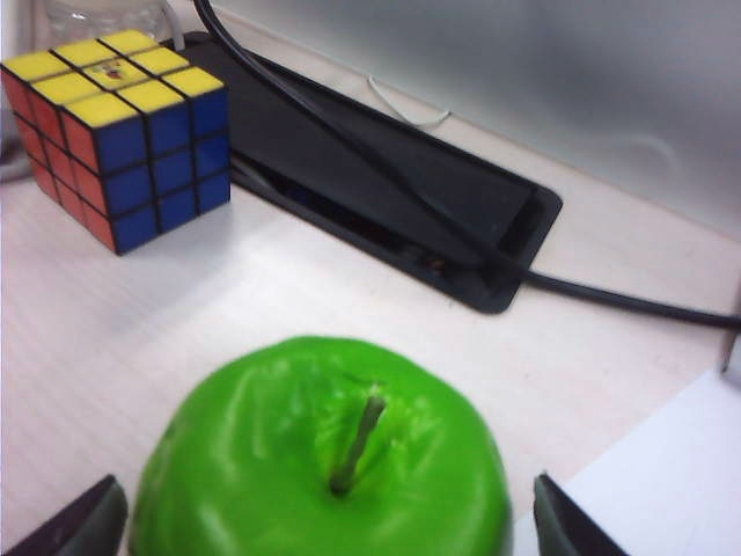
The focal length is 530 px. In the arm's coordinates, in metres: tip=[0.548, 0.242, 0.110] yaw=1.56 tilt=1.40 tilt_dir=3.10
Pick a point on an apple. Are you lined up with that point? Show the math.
Apple: pixel (324, 458)
Where the gripper would land if lowered vertically: (328, 481)
Offset right in the picture ≈ -0.001 m
Offset up in the picture ≈ 0.004 m
Picture right, in the arm's axes = (cos(yaw), sin(yaw)) = (cos(1.56), sin(1.56)) = (0.011, 1.000)
Picture up, in the arm's axes = (-sin(yaw), cos(yaw)) = (-1.000, 0.011)
Move = offset right · picture right + offset up · picture up = -0.001 · (0.011, 1.000) + 0.004 · (-1.000, 0.011) = (-0.004, -0.001) m
New position = tip + move = (0.548, 0.242) + (-0.004, -0.001) = (0.544, 0.241) m
Distance to move = √((-0.004)² + (-0.001)²) = 0.004 m
Lined up (within 0.02 m)? 0.004 < 0.02, so yes
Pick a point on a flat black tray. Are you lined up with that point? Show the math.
Flat black tray: pixel (395, 203)
Where the gripper would land if lowered vertically: (328, 481)
Offset right in the picture ≈ 0.022 m
Offset up in the picture ≈ 0.166 m
Picture right, in the arm's axes = (cos(yaw), sin(yaw)) = (cos(1.56), sin(1.56)) = (0.011, 1.000)
Picture up, in the arm's axes = (-sin(yaw), cos(yaw)) = (-1.000, 0.011)
Move = offset right · picture right + offset up · picture up = 0.022 · (0.011, 1.000) + 0.166 · (-1.000, 0.011) = (-0.166, 0.024) m
New position = tip + move = (0.548, 0.242) + (-0.166, 0.024) = (0.382, 0.266) m
Distance to move = √((-0.166)² + 0.024²) = 0.168 m
Lined up (within 0.02 m)? 0.168 ≥ 0.02, so no
